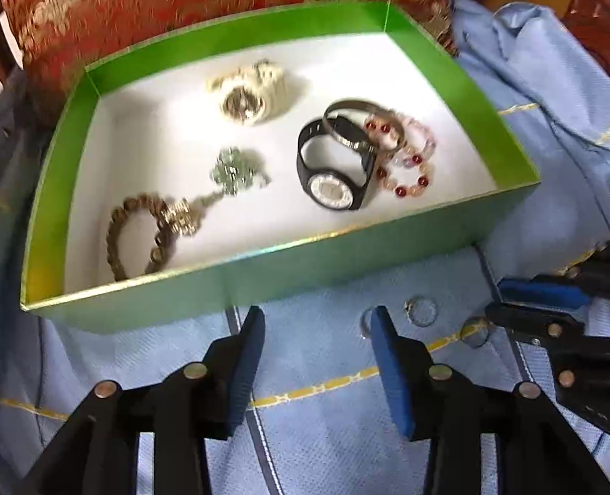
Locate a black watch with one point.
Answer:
[333, 166]

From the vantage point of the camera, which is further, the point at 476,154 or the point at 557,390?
the point at 476,154

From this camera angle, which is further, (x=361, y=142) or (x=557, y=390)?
(x=361, y=142)

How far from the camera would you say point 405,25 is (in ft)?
0.626

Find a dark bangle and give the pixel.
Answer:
(351, 124)

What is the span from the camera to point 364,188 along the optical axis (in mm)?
173

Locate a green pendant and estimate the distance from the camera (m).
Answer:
(234,170), 0.200 m

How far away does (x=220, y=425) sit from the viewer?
66 mm

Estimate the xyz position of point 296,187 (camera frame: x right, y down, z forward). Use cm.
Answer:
(-0.6, -4.0, 20.5)

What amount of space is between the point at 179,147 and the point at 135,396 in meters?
0.202

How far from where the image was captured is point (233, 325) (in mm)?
173

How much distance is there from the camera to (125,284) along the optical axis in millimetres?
108

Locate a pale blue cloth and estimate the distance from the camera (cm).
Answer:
(316,444), 14.2 cm

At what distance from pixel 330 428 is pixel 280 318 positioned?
6.9 centimetres

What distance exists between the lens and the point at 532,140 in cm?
21.5

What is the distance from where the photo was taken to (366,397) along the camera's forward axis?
0.500 ft

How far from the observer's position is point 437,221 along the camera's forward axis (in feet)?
0.422

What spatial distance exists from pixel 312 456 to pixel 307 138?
0.200 m

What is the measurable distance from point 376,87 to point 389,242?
176 millimetres

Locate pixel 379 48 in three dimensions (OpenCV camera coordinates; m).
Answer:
(0.069, -0.186, 0.240)

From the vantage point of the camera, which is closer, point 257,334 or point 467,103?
point 257,334

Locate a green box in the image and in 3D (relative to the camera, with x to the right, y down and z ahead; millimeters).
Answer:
[266, 262], at (-15, 6, 121)

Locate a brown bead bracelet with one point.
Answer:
(134, 238)
